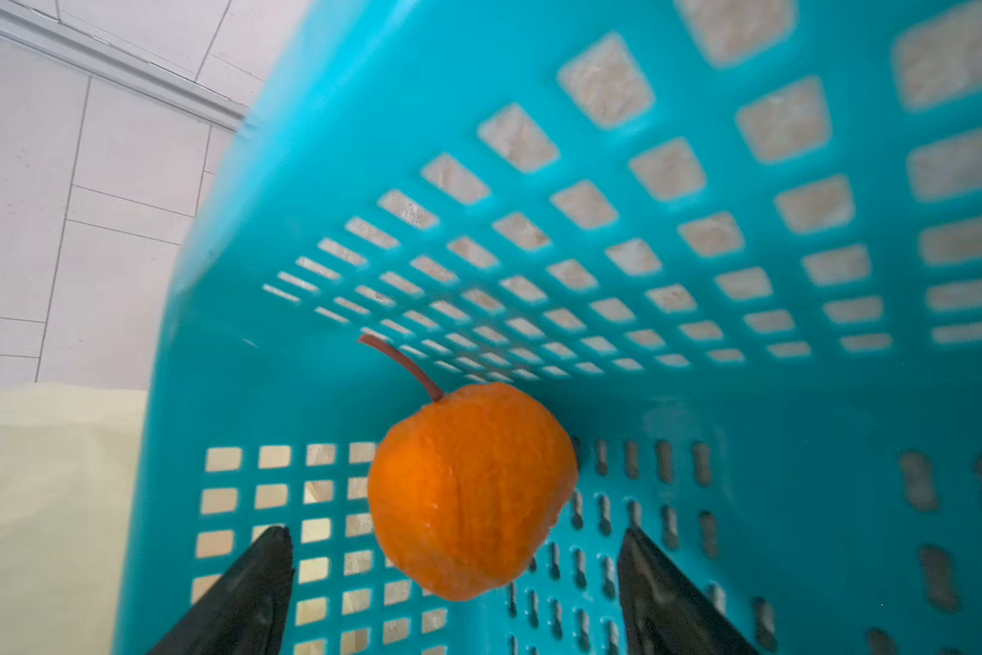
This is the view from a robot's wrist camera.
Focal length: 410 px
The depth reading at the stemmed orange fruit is 4.0 in.
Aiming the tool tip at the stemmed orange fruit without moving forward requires 0.2 in to the right and 0.1 in up.
